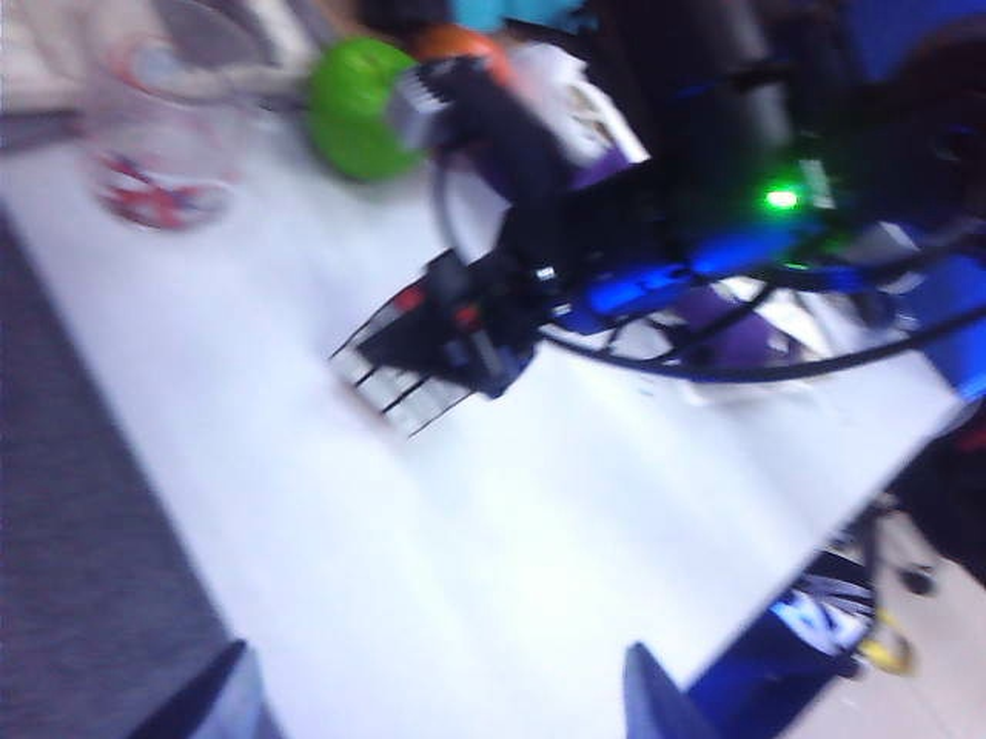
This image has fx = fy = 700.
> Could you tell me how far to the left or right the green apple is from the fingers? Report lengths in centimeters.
Left: 8.2 cm.
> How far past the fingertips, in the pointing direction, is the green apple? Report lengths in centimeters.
37.5 cm.
